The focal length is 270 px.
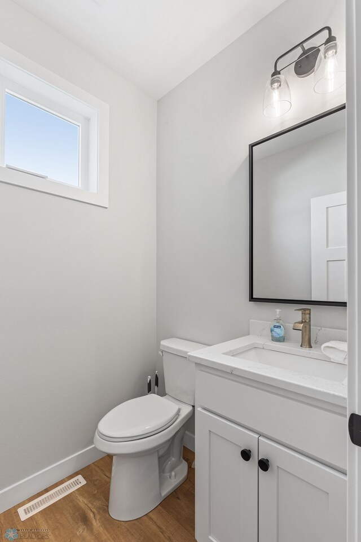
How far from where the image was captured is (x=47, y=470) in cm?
150

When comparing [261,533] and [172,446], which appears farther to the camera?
[172,446]

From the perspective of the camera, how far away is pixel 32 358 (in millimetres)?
1462

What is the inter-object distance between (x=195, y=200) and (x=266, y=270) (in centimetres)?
70

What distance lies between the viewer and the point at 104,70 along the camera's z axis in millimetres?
1793

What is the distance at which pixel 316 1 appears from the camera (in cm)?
125

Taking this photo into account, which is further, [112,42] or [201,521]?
[112,42]

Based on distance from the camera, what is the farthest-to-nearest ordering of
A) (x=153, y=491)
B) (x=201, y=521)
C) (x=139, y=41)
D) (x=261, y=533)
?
(x=139, y=41)
(x=153, y=491)
(x=201, y=521)
(x=261, y=533)

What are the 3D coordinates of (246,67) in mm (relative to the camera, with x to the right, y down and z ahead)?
(367, -1137, 1522)

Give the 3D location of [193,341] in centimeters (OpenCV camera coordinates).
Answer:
(9, 47, 180)

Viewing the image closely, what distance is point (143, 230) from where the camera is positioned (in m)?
2.05

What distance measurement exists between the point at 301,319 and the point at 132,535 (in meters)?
1.23

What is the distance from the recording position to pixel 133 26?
1.52m

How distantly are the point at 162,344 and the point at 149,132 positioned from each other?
1.58 meters

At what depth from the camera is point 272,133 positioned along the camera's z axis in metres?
1.41

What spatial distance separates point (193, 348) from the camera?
166 centimetres

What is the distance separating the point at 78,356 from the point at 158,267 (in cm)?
84

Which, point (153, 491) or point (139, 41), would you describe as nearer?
point (153, 491)

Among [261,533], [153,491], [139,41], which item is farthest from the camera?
[139,41]

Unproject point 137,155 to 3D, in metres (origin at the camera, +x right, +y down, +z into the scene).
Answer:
(-0.32, -0.85, 2.01)

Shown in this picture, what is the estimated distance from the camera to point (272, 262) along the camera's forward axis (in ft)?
4.58

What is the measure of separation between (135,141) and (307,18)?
1.19 metres

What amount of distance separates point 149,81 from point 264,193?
126cm
